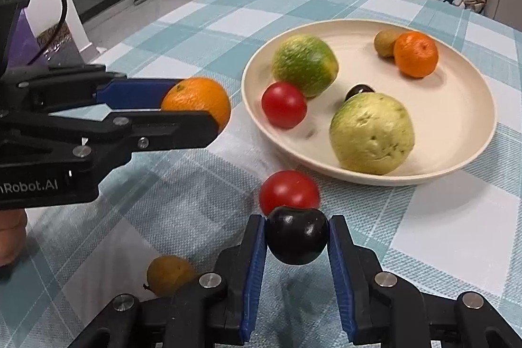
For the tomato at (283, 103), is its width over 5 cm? Nope
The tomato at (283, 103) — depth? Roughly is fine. 19 cm
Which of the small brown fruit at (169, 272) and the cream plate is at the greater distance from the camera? The cream plate
